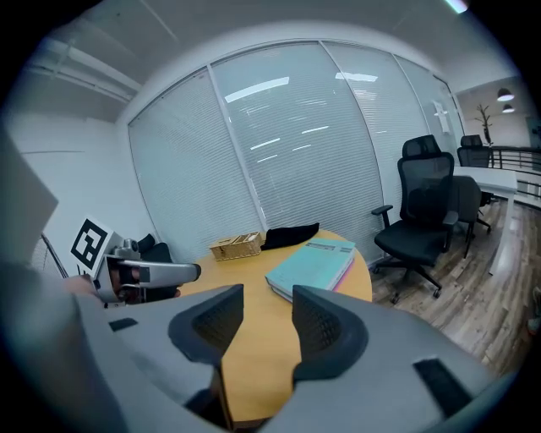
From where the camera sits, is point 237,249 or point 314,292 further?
point 237,249

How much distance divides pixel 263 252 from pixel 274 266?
16.1cm

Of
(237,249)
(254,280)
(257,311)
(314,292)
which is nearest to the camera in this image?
(314,292)

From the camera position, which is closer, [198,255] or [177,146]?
[177,146]

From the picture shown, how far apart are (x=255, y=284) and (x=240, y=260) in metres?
0.239

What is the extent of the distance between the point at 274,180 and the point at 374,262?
4.146 ft

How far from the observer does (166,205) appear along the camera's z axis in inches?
37.37

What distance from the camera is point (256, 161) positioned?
87.5 cm

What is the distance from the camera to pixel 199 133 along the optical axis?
0.804m

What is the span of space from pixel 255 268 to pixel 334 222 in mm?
756

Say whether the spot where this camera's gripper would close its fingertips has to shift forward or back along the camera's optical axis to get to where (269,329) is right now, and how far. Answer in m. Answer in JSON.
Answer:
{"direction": "forward", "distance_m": 0.141}

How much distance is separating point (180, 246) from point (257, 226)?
0.775 metres

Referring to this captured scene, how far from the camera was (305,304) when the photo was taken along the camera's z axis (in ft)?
0.279

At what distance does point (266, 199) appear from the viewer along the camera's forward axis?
3.104ft

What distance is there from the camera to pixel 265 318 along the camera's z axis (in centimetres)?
28.2

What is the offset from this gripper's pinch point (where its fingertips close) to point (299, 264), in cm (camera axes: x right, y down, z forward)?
(9.1, 7.2, 25.5)

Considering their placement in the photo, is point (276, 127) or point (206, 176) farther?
point (206, 176)

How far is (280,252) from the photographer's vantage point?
0.590 m

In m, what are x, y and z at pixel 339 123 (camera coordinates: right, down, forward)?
(0.524, -0.758, 0.770)

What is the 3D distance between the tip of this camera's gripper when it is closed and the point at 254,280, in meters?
0.385

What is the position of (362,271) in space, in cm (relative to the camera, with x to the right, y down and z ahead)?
(26.3, 14.5, 31.0)

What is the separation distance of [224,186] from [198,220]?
1.204 ft

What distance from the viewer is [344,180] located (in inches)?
34.91

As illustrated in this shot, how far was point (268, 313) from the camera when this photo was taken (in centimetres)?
29.5

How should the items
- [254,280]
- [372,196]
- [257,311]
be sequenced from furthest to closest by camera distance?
1. [372,196]
2. [254,280]
3. [257,311]

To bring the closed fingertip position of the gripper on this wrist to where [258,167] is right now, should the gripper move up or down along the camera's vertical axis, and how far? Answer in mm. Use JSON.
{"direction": "up", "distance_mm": 451}

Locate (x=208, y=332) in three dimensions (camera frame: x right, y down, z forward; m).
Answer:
(-0.039, 0.068, 0.059)
